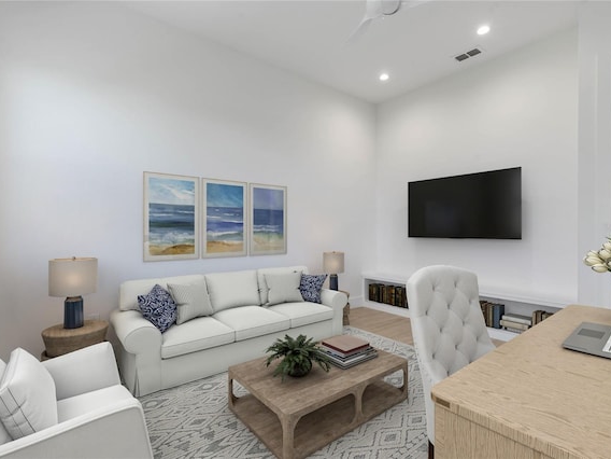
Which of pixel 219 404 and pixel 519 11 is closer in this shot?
pixel 219 404

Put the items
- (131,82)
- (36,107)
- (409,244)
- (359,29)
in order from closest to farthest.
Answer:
(359,29) < (36,107) < (131,82) < (409,244)

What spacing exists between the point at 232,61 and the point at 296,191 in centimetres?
182

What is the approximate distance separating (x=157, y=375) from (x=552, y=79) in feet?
16.6

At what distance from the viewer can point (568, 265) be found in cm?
363

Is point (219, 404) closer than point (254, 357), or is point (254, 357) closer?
point (219, 404)

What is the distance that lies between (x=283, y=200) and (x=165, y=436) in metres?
3.02

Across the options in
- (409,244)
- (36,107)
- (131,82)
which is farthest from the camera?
(409,244)

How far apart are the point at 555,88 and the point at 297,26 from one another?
9.82ft

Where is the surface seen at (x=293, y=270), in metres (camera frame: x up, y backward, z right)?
(-0.52, -4.04, -0.16)

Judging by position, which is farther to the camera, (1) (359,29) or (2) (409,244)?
(2) (409,244)

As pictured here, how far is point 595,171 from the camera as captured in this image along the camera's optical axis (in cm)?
295

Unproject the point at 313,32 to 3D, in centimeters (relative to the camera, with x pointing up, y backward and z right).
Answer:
(220, -361, 9)

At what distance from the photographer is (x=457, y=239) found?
458 cm

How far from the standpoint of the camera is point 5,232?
8.55 feet

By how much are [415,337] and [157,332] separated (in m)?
2.02

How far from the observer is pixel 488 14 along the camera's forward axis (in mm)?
3322

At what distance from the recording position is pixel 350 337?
257 centimetres

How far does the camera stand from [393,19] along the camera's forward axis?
3.39m

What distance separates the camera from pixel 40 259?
276 centimetres

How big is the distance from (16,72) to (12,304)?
6.39 ft

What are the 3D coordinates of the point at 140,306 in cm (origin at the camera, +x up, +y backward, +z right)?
(-68, -280, -145)

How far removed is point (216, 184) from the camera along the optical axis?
12.5ft
